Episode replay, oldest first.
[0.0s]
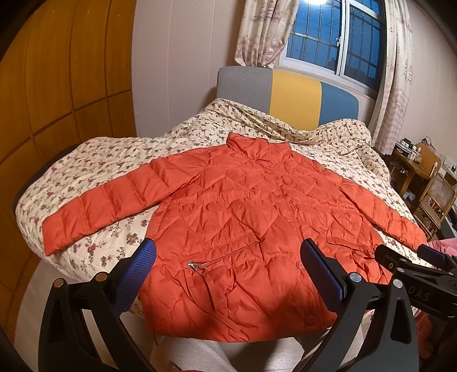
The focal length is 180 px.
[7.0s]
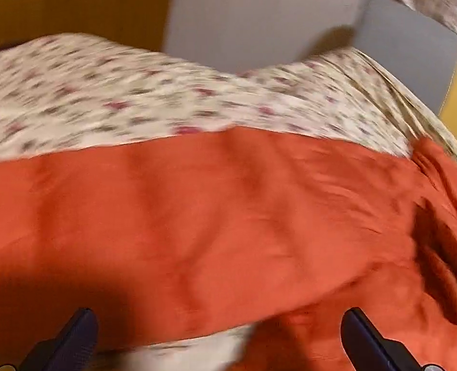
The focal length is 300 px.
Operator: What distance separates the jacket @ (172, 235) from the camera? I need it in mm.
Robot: 162 mm
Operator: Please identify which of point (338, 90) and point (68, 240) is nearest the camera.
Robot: point (68, 240)
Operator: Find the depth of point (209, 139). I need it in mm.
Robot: 241 mm
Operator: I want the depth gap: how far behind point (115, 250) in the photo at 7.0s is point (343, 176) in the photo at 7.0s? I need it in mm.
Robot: 103 mm
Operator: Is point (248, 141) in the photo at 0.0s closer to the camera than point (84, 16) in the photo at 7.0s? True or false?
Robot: true
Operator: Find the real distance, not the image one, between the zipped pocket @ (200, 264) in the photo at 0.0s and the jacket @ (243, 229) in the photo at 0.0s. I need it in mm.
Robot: 103 mm
